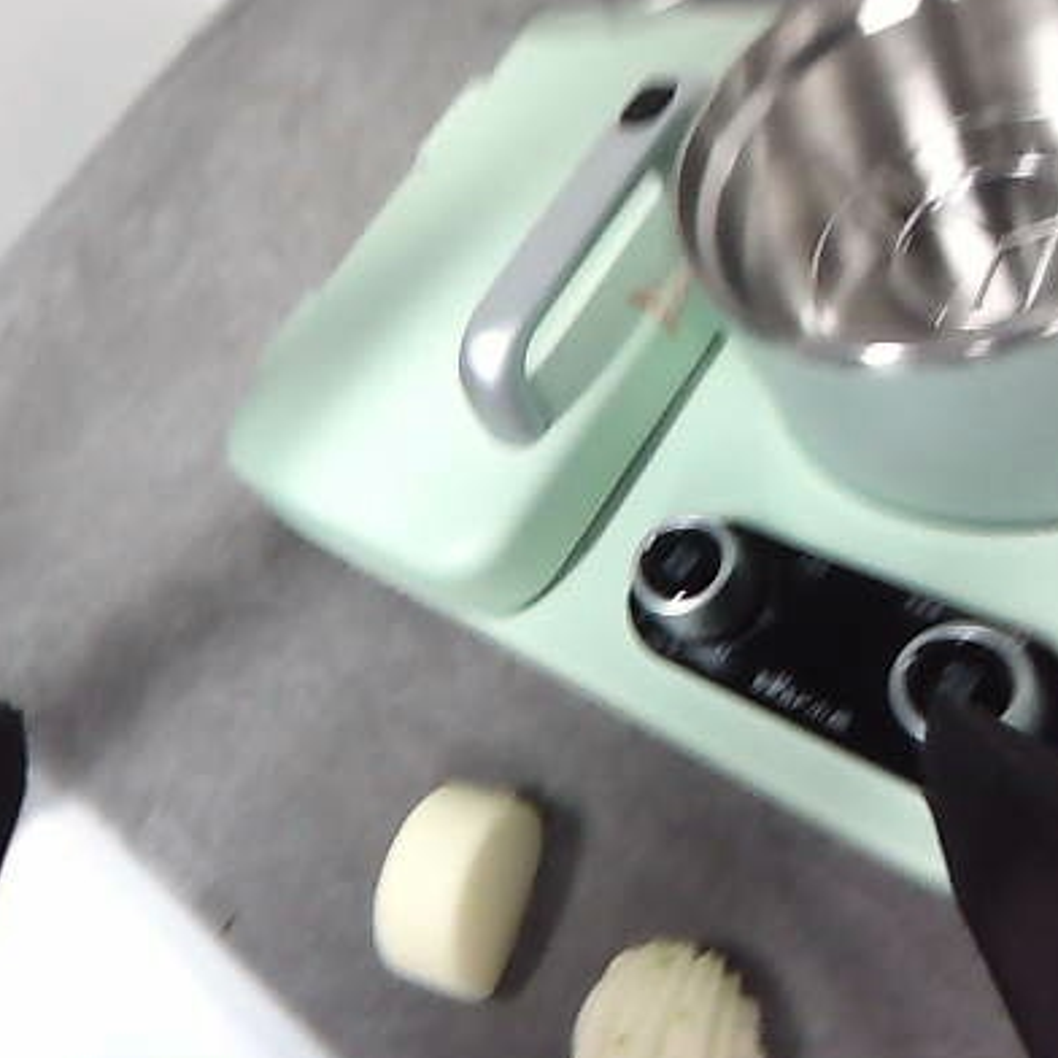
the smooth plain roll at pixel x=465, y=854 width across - 1.9in
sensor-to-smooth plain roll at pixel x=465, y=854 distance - 15.0in
